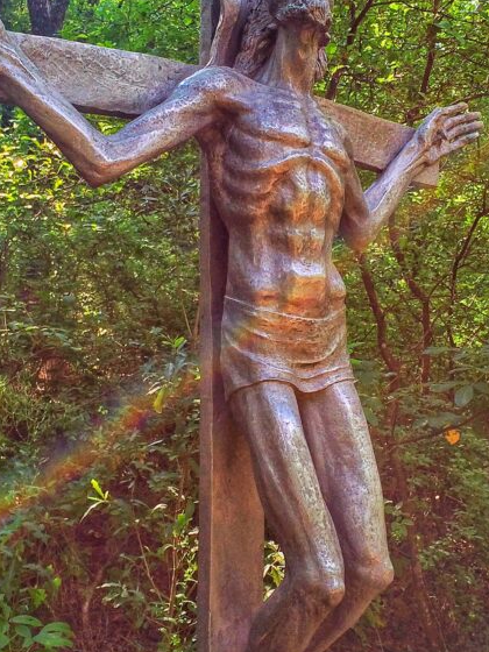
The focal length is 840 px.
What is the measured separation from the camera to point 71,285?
20.3ft

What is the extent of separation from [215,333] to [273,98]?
844 millimetres

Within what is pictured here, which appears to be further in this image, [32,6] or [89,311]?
[32,6]

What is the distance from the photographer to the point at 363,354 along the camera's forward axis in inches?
226

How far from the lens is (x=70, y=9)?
13.1 metres

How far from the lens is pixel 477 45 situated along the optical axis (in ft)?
15.9

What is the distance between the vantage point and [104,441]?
5.03 metres

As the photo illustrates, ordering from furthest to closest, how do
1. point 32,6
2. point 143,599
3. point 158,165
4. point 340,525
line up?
1. point 32,6
2. point 158,165
3. point 143,599
4. point 340,525

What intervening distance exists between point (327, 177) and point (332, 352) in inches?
24.1

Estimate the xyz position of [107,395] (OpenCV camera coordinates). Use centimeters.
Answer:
(-91, 46, 564)

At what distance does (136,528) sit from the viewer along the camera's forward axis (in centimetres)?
469

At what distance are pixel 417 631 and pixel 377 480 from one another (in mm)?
3145

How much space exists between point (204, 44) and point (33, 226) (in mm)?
3479

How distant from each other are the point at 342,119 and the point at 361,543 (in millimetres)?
1695

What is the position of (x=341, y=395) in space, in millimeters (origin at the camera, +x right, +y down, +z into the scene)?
(325, 231, 2821)

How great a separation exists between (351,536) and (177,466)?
94.5 inches

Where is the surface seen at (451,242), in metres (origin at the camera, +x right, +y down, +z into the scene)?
(1.31, -0.53, 5.32)

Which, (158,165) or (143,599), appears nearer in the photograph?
(143,599)

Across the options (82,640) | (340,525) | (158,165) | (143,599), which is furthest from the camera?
(158,165)

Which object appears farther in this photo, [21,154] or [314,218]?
[21,154]

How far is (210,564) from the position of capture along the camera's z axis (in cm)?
284

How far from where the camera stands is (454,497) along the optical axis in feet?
18.6

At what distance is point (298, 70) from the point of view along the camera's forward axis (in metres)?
3.00
